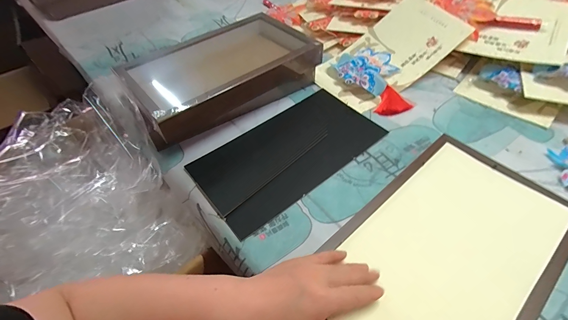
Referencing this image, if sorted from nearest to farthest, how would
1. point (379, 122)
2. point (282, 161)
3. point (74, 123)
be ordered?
point (282, 161), point (379, 122), point (74, 123)

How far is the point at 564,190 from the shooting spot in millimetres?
449

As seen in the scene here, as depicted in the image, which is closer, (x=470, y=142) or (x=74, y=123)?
(x=470, y=142)

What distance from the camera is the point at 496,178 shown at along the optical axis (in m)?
0.416

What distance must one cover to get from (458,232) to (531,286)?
3.30 inches

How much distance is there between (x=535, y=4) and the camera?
626 mm

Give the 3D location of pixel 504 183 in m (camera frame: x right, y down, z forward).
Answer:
(0.308, 0.032, 0.411)

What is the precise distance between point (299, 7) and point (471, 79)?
49.6 centimetres

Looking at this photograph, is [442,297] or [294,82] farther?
[294,82]

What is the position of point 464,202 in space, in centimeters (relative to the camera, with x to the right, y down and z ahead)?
(24.4, 5.7, 39.8)

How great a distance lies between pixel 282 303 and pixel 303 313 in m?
0.021

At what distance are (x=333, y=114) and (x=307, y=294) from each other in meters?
0.372

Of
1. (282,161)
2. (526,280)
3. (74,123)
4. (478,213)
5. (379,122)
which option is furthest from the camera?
(74,123)

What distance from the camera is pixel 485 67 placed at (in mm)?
636

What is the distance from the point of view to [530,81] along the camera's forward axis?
57.0 centimetres

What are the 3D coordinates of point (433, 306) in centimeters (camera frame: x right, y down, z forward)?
(16.1, 15.7, 31.7)

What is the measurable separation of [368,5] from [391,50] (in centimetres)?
15.8

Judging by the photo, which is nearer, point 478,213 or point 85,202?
point 478,213

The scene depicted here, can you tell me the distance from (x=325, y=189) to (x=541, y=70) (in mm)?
501

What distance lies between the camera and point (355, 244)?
35.7 cm

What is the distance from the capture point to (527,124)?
1.782 ft

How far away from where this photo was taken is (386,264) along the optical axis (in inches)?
13.62

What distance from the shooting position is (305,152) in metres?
0.503
